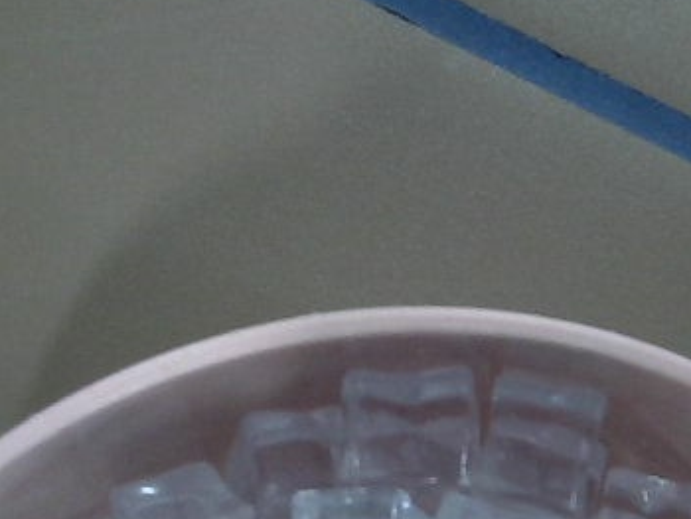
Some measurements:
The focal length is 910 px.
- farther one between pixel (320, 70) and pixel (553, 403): pixel (320, 70)
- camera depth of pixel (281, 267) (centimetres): 23
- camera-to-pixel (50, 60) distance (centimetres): 23
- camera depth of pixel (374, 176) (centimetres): 23
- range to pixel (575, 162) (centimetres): 23
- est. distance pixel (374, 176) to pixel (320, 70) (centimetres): 3
